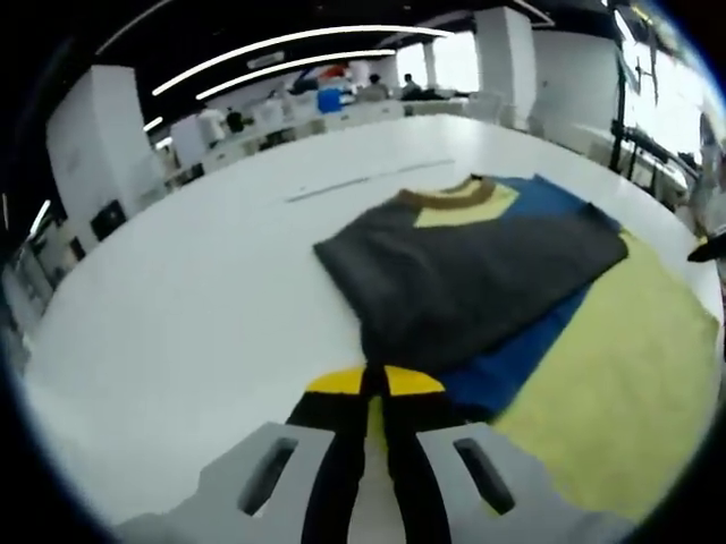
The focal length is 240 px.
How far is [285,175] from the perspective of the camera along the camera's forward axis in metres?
0.438

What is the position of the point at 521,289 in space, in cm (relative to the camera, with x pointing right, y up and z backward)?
(10.4, -1.6, -14.4)

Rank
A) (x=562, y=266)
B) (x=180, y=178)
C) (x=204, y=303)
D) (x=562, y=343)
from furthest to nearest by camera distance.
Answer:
(x=180, y=178), (x=204, y=303), (x=562, y=266), (x=562, y=343)

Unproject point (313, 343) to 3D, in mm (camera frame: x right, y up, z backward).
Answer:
(-37, -49, -143)

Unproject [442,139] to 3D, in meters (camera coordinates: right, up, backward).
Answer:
(0.168, 0.299, -0.499)

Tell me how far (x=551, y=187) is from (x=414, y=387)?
13.02 inches

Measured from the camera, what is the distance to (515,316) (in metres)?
0.129

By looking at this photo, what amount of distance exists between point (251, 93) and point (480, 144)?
7.007m

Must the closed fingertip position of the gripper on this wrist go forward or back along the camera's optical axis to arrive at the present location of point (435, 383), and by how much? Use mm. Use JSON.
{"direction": "back", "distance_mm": 35}

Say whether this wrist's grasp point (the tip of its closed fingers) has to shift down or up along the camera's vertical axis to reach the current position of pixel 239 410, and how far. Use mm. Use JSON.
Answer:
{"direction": "down", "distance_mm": 36}

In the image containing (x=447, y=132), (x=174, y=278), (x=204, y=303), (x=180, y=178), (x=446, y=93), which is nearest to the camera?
(x=204, y=303)

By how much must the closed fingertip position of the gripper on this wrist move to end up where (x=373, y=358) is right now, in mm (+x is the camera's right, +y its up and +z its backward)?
(4, -1, -3)

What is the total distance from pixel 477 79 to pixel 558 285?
569.5cm

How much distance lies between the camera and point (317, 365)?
0.132 metres

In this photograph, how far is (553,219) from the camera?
20.3cm

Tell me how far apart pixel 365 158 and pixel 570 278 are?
400 millimetres

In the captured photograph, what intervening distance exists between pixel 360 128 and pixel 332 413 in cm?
86.6

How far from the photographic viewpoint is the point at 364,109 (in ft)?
6.273

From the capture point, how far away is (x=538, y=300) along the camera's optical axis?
0.134m

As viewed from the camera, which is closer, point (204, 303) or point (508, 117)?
point (204, 303)

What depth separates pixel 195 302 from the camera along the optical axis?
187mm

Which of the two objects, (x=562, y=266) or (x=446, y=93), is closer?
(x=562, y=266)

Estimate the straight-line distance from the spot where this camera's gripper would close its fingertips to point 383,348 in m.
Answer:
0.011

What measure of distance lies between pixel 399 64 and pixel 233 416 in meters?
7.282

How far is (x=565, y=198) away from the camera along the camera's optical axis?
0.760ft

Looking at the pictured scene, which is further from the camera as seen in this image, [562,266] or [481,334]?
[562,266]

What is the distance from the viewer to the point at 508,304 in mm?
137
